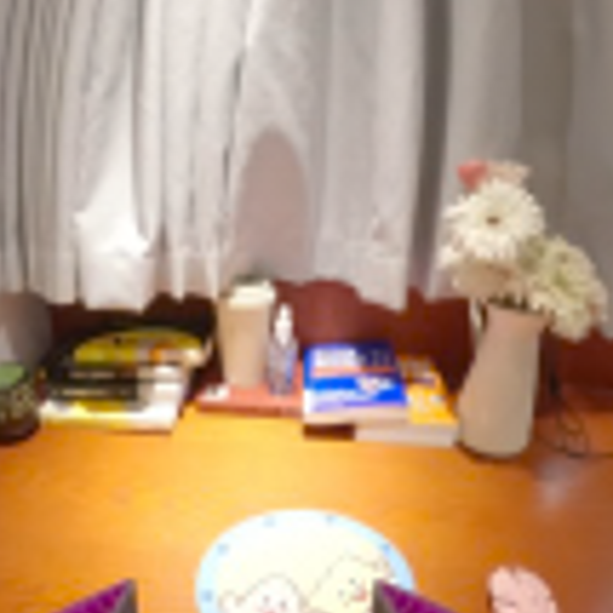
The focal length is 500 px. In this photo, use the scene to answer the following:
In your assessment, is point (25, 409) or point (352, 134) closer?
point (25, 409)

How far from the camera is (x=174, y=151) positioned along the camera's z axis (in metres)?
0.587

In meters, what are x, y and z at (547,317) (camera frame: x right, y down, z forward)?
(0.308, 0.003, 0.589)

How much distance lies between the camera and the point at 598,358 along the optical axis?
85.9cm

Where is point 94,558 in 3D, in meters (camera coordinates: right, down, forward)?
(-0.221, 0.260, 0.445)

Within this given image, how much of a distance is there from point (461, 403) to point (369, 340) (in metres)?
0.216

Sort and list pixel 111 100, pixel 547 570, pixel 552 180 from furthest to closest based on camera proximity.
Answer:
pixel 552 180 > pixel 111 100 > pixel 547 570

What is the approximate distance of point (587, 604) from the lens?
40.6 cm

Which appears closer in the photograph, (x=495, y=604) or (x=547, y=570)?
(x=495, y=604)

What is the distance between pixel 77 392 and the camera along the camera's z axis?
69.1 centimetres

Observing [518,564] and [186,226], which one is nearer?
[518,564]

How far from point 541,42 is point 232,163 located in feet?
1.840

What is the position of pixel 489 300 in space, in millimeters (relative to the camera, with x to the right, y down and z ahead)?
(240, -15, 629)

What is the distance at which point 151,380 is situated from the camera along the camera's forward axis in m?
0.697

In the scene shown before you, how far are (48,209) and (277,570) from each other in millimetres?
515

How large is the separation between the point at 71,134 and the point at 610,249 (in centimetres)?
77.0

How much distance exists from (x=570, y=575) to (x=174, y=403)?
1.889ft

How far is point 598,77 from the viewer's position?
2.051 feet

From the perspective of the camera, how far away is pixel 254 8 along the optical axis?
54.1 cm

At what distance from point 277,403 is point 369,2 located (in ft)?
2.040

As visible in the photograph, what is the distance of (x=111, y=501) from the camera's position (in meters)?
0.532

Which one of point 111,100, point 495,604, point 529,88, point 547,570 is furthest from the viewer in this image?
point 529,88

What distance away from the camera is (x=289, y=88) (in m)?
0.608
